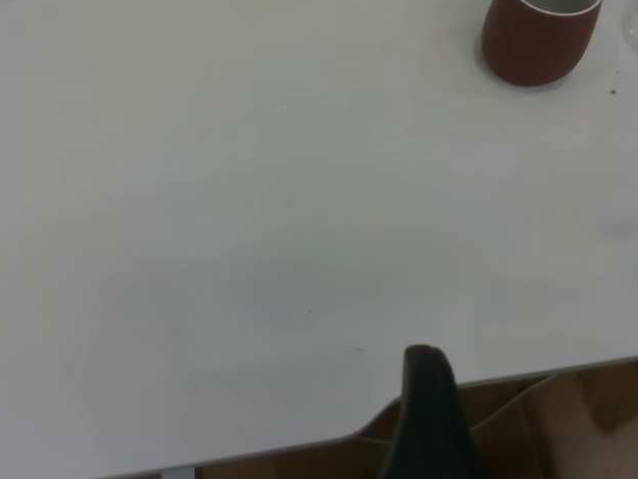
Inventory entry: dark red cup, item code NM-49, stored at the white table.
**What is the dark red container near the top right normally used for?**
It looks like a cup, which is normally used for holding drinks.

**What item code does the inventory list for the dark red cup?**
The inventory lists the item code as NM-49.

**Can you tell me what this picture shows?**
It shows a mostly empty white tabletop with a dark red cup near the top right, a brown area beyond the table's edge, and a dark gripper finger at the bottom.

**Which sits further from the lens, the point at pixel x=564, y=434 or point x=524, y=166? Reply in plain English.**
the point at pixel x=564, y=434

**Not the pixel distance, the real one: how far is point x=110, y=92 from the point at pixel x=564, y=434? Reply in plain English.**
Just about 104.8 cm.

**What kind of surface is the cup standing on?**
A plain white tabletop

